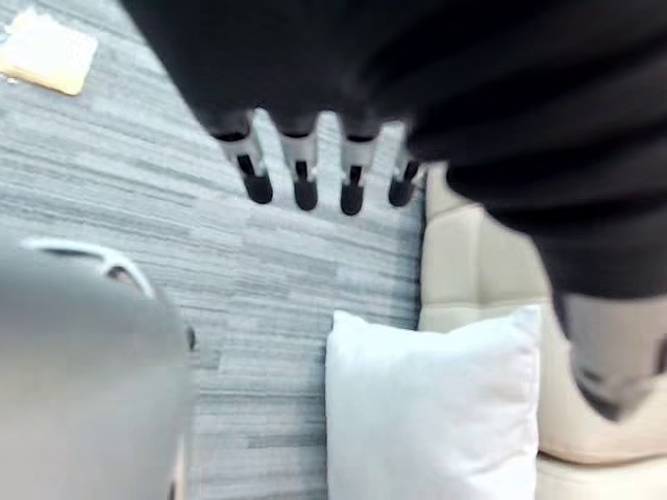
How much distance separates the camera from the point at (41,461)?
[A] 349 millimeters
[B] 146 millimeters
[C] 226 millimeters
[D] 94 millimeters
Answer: D
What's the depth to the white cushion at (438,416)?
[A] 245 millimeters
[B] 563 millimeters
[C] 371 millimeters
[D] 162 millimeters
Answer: C
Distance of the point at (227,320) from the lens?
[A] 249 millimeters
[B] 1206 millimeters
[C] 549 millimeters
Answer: C
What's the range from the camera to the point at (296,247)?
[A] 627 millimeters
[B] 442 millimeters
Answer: A
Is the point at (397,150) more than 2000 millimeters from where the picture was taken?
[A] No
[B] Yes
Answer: A
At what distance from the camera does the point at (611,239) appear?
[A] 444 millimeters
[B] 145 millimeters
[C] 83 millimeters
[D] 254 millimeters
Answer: C
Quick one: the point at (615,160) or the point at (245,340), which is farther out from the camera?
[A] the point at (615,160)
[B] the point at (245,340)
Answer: B
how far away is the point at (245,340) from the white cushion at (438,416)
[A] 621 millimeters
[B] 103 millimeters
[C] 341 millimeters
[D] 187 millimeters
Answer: C
